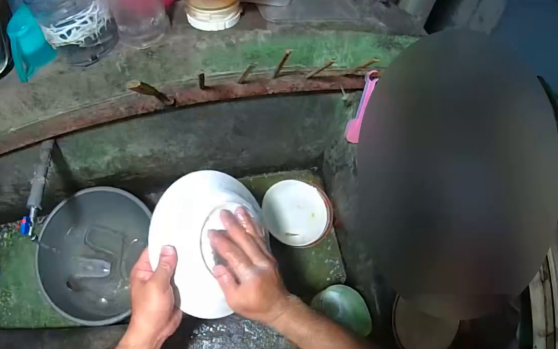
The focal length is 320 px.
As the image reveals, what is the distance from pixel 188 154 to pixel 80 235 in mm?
416

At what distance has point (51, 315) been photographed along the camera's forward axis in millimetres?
718

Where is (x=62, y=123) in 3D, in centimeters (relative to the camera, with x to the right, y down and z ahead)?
(-41.1, -11.6, 50.5)

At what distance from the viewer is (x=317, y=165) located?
1019 mm

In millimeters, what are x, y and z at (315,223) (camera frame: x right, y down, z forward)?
(113, 145, 952)

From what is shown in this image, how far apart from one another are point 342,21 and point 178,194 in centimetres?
42.0

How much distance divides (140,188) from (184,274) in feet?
1.747

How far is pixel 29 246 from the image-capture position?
792 millimetres

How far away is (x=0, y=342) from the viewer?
1.627 feet

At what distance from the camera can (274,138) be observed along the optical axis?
0.829 metres

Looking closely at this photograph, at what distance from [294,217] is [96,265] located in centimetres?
60.3

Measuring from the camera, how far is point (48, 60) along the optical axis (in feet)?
1.346

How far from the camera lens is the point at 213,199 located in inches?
17.29

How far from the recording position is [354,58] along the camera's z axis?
0.605 m

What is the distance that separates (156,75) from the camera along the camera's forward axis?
0.519m

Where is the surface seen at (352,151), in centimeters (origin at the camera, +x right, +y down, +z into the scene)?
(18.7, -6.0, 78.7)

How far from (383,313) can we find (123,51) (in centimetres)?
76.7
